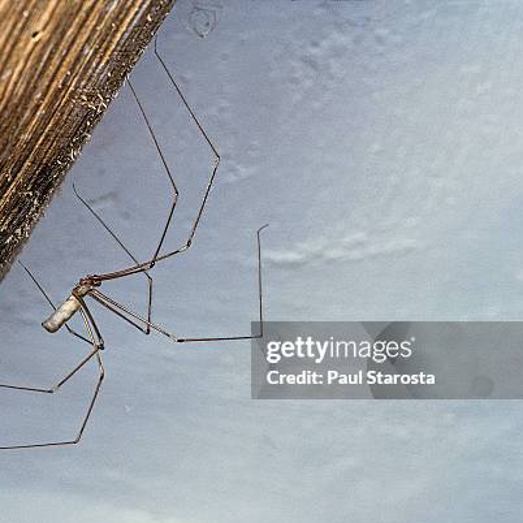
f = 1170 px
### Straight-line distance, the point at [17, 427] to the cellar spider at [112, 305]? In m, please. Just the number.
0.020

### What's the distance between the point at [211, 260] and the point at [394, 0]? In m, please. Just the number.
0.038

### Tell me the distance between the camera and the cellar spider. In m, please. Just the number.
0.142

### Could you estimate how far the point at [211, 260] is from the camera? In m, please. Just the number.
0.144

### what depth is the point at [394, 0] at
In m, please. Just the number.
0.138

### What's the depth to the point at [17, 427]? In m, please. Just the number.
0.147

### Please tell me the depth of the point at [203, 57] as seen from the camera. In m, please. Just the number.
0.138

